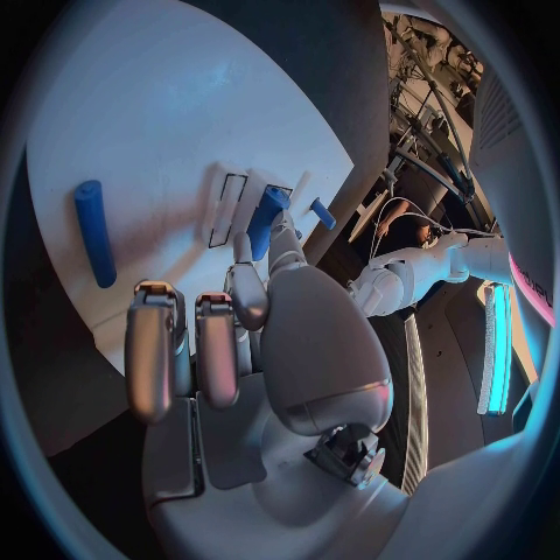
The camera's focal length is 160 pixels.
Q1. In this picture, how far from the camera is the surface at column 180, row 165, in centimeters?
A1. Approximately 7.4 cm.

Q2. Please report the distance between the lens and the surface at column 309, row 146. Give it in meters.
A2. Depth: 0.145 m.

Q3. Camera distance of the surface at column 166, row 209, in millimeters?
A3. About 85 mm from the camera.

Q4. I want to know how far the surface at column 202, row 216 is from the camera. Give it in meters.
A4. Close to 0.112 m.

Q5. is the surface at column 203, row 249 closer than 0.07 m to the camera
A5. No

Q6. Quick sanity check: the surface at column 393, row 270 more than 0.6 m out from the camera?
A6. No

